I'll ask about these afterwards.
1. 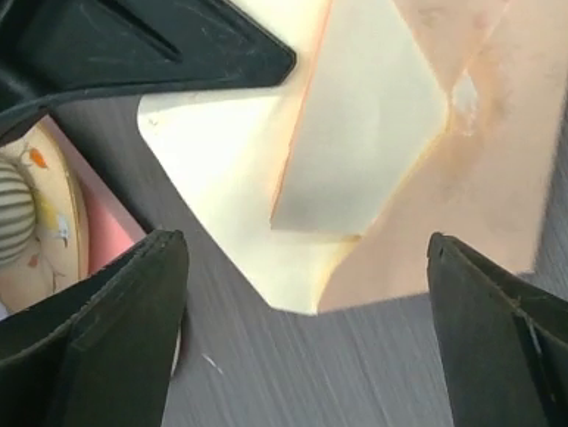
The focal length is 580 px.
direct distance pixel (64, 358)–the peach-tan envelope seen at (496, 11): 190 mm
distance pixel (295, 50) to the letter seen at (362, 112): 32 mm
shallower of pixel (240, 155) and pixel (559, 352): pixel (559, 352)
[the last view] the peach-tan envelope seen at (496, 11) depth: 205 mm
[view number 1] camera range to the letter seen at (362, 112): 198 mm
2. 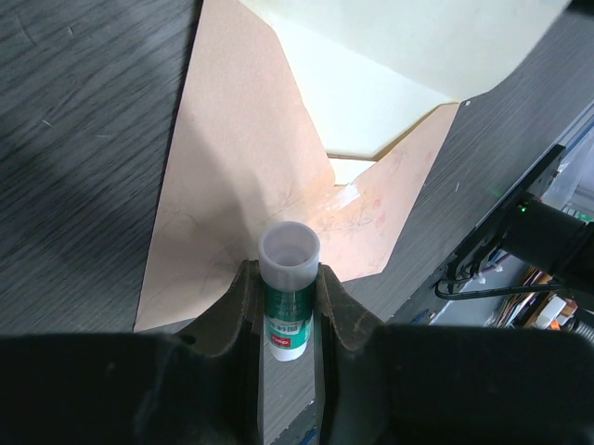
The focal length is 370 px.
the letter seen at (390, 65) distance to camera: 145 mm
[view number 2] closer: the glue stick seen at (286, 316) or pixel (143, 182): pixel (143, 182)
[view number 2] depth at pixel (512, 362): 32 mm
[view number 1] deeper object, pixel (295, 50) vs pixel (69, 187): pixel (69, 187)
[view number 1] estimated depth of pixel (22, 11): 175 mm
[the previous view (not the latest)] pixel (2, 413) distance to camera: 65 mm
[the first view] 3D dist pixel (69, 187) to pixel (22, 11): 291 mm
